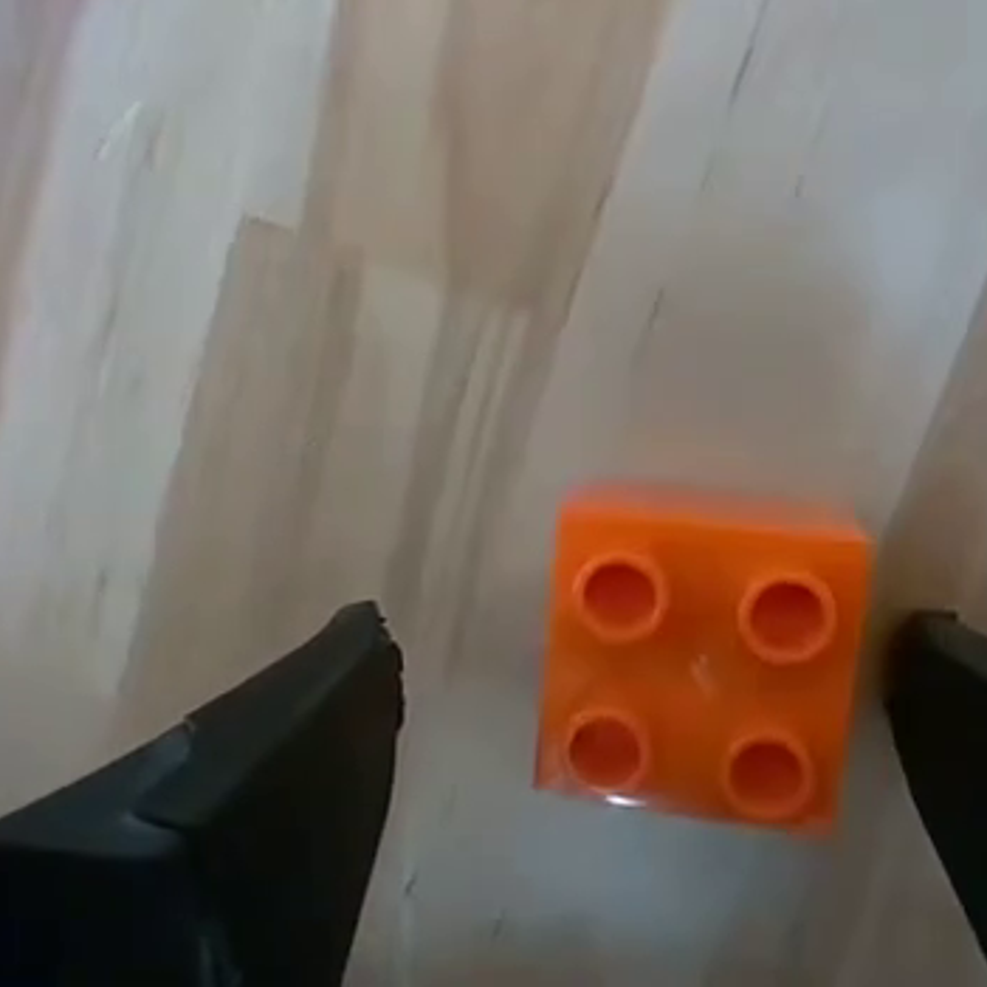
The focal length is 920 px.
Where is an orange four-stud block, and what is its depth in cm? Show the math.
Pixel: (700, 689)
Opposite edges: (549, 638), (859, 678)
Span in the image = √((859 - 549)² + (678 - 638)²) = 313 px
True span ≈ 3.1 cm
Depth = focal length × true span / span in the image = 920 × 3.1 / 313 = 9.1 cm
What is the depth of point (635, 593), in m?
0.09
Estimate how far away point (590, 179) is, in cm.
10.7
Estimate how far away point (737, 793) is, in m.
0.09
